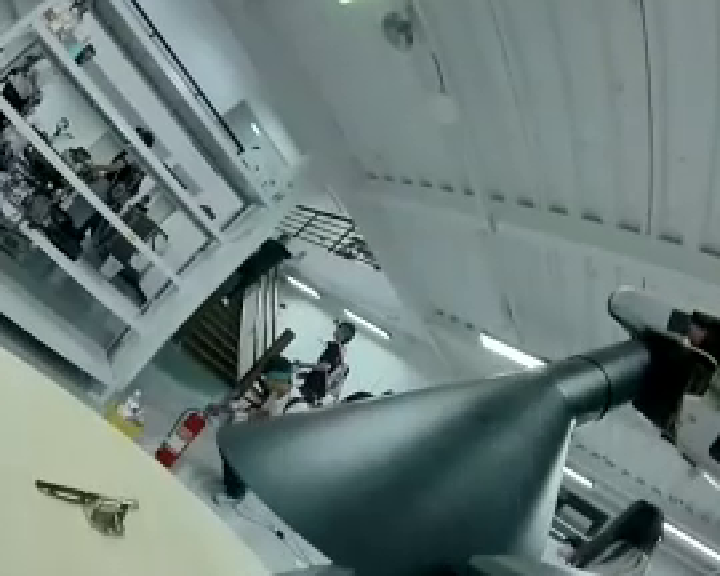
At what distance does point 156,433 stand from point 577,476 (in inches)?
194.54

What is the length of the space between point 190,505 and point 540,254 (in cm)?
296.3

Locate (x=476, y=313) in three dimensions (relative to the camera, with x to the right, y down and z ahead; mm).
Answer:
(1359, 278, 4627)

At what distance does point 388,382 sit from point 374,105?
340.1cm

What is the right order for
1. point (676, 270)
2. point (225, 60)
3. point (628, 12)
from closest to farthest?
1. point (628, 12)
2. point (676, 270)
3. point (225, 60)

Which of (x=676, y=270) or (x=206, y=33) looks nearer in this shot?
(x=676, y=270)

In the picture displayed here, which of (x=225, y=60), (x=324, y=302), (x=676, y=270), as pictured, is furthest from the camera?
(x=225, y=60)

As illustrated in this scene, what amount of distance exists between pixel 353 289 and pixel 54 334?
401.7 cm

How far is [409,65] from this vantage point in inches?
100.48

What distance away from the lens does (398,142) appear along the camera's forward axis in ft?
10.824

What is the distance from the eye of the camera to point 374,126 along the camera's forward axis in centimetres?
336.4

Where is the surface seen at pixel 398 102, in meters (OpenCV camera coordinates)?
(0.260, -1.372, 2.920)

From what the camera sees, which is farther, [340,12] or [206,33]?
[206,33]

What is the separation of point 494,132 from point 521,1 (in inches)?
34.26

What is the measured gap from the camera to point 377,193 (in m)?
3.773

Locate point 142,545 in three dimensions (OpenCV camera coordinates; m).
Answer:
(-0.336, 0.365, 0.496)

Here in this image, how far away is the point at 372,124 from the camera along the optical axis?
132.53 inches

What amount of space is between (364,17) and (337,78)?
749mm

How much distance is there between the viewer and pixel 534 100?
80.88 inches

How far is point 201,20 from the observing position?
677.6 cm

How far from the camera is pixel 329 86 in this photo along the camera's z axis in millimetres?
3372

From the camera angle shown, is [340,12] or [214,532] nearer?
[214,532]

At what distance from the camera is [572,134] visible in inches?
79.96
